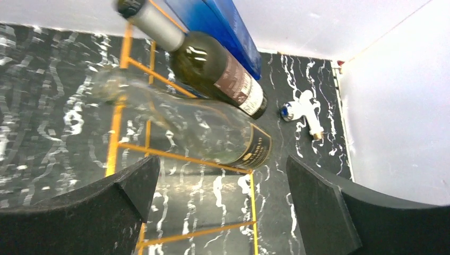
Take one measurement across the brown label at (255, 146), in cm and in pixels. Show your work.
True size ≈ 6.4 cm
Edge pixels: (243, 168), (264, 131)
Size in the image = √((264 - 243)² + (168 - 131)²) = 43 px
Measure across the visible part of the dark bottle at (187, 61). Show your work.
True size ≈ 6.4 cm
Edge pixels: (177, 79), (204, 33)
Size in the image = √((204 - 177)² + (79 - 33)²) = 53 px
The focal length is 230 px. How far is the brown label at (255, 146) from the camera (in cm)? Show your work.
Distance from the camera = focal length · true size / size in the image = 230 · 6.4 / 43 = 34.2 cm
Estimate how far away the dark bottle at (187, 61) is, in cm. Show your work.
Distance from the camera = focal length · true size / size in the image = 230 · 6.4 / 53 = 27.8 cm
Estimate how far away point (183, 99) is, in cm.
24.0
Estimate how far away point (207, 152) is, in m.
0.270
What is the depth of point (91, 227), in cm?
7.6
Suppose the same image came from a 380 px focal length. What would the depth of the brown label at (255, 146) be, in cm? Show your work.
Distance from the camera = focal length · true size / size in the image = 380 · 6.4 / 43 = 56.6 cm
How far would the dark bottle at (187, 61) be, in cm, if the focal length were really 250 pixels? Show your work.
Distance from the camera = focal length · true size / size in the image = 250 · 6.4 / 53 = 30.2 cm
